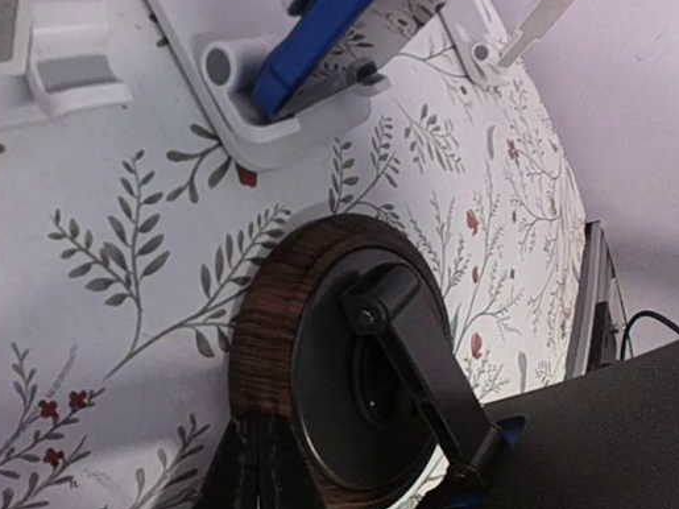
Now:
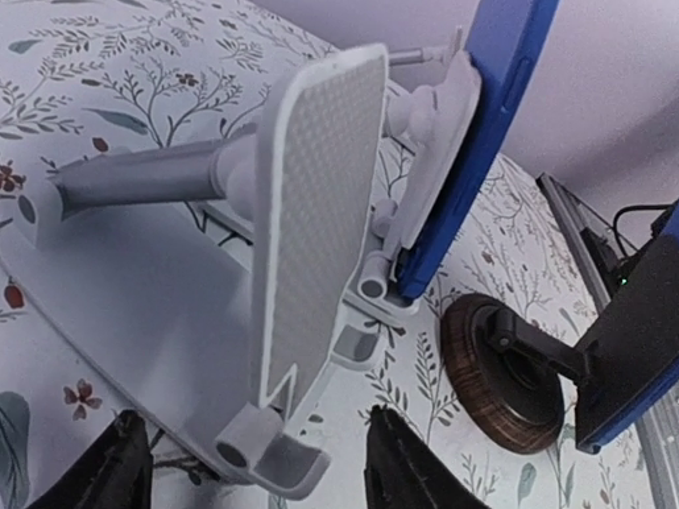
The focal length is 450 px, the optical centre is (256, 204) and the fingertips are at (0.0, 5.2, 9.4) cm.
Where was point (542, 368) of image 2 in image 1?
[409, 403]
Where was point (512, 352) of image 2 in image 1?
[374, 345]
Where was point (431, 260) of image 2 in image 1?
[307, 48]
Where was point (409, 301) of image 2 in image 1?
[265, 119]
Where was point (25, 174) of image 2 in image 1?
out of view
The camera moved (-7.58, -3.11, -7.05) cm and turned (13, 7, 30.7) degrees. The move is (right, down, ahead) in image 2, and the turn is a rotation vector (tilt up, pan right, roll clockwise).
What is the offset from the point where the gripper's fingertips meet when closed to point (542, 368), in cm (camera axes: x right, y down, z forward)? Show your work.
In image 1: (409, 403)
Lens distortion: too large to triangulate
Estimated depth ≈ 19.0 cm
Right of the camera ≈ 14.8 cm
Down from the camera ≈ 8.5 cm
From the fingertips = (right, down, depth) - fingertips = (14.8, 8.5, 19.0) - (0.0, 5.2, 9.4) = (14.8, 3.3, 9.6) cm
Would closing now pinch that exact spot? no
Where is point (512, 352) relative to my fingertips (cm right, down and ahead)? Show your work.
In image 1: (374, 345)
Lens distortion: too large to triangulate
Estimated depth ≈ 18.6 cm
Right of the camera ≈ 12.4 cm
Down from the camera ≈ 7.2 cm
From the fingertips = (right, down, depth) - fingertips = (12.4, 7.2, 18.6) - (0.0, 5.2, 9.4) = (12.4, 2.0, 9.2) cm
Would closing now pinch that exact spot? no
